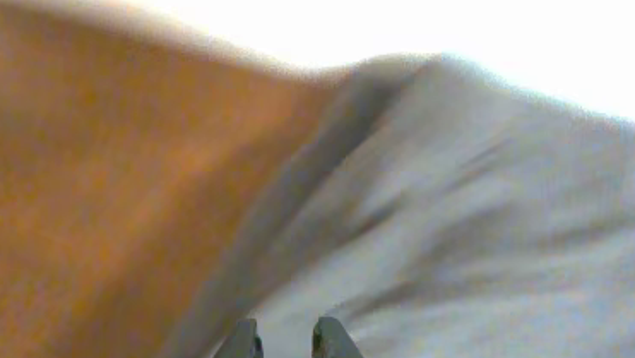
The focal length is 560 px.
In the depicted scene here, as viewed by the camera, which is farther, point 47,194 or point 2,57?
point 2,57

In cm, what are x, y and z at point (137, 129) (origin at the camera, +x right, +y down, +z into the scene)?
(-10.4, -2.9, 31.4)

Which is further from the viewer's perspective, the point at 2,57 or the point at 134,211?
the point at 2,57

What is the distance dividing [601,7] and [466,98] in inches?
2.42

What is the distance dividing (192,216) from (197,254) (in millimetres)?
21

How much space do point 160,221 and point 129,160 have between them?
0.04 m

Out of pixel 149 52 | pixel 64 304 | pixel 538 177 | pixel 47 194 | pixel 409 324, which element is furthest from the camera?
pixel 149 52

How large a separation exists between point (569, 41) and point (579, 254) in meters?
0.09

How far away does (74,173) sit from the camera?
30.4 cm

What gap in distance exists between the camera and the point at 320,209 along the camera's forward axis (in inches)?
8.86

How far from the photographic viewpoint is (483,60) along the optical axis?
0.848 feet

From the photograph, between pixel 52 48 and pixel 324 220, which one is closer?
pixel 324 220

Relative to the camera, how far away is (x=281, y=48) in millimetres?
312

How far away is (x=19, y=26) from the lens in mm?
352

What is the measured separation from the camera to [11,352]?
0.876 ft

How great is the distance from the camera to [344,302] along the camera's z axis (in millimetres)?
215

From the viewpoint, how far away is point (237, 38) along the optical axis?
32.1 cm

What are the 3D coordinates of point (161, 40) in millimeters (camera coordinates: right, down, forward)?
(-98, -87, 339)

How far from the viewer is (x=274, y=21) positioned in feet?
0.96

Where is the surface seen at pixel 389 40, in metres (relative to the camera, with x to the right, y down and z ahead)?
(0.035, -0.068, 0.271)

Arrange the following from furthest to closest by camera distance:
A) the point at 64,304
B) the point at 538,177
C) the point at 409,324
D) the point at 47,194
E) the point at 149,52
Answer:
the point at 149,52
the point at 47,194
the point at 64,304
the point at 538,177
the point at 409,324

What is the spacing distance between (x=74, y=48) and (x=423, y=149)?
9.35 inches
